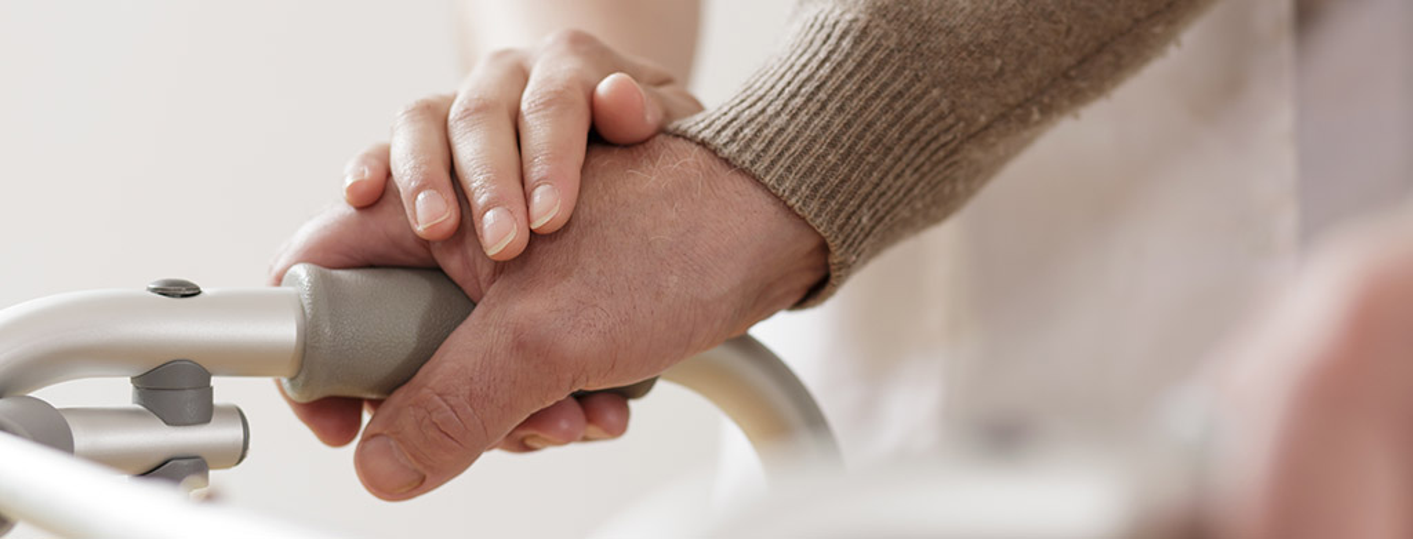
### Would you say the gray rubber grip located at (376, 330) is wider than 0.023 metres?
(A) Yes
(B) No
(A)

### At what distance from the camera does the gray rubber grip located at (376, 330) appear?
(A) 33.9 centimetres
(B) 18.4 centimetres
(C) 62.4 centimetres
(C)

